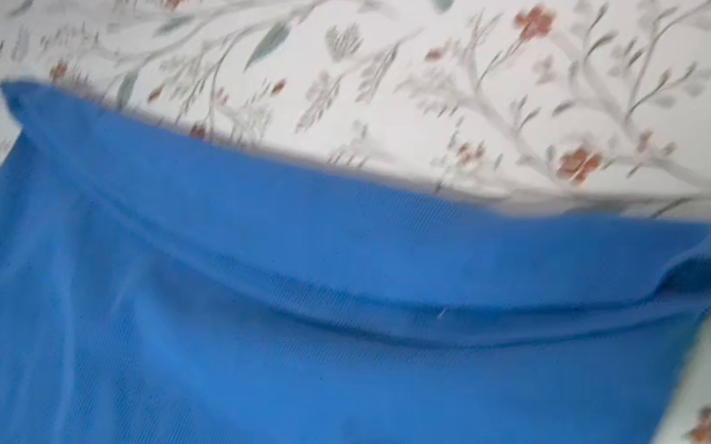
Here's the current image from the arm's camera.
1. What's the camera depth reading for the spot at (315,263)? I need it in millimeters. Return JSON.
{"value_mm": 272}
2. Please tell me the depth of the spot at (470,222) as seen from the camera. I need it in millimeters. Return JSON.
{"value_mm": 241}
3. Is it the case that the spot at (369,415) lies farther from the camera than the spot at (193,218)? Return JSON.
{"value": false}
4. What distance is the spot at (353,260) from the camera at? I need it in millimeters. Return JSON.
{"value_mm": 262}
5. What distance separates the spot at (679,314) from the camera? I need it in millimeters. Return JSON.
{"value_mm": 188}
